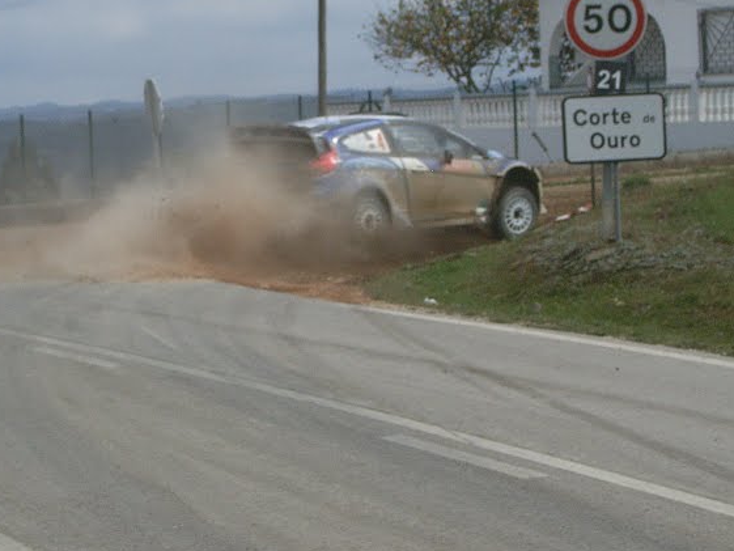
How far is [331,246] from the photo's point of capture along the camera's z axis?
19.9 metres

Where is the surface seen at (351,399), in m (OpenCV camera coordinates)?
(-0.10, 0.81, 10.44)

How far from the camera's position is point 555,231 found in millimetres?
17823

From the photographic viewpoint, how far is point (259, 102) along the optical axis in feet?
126

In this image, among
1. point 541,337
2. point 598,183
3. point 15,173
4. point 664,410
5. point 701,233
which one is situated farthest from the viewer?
point 15,173

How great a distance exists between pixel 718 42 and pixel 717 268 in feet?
114

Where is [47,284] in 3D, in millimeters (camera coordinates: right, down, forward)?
(-3750, 111, 18455)

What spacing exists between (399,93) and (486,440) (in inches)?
1284

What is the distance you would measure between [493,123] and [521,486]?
106 feet

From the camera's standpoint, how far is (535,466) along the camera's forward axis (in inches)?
331

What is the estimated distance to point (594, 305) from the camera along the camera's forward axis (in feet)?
49.1

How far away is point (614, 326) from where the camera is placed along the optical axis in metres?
13.9

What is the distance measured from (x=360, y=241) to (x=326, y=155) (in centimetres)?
119

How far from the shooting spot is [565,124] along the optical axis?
600 inches

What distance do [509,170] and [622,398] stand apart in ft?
38.4

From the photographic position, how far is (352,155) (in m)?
19.8

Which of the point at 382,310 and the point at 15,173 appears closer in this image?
the point at 382,310

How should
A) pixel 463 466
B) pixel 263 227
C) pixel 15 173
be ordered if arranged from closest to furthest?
1. pixel 463 466
2. pixel 263 227
3. pixel 15 173

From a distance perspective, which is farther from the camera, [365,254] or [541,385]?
[365,254]

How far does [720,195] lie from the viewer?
17635 mm

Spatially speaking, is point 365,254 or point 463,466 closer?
point 463,466

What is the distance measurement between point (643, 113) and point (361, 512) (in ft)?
28.8

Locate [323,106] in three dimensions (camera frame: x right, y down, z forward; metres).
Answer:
(-1.00, -3.91, 36.69)
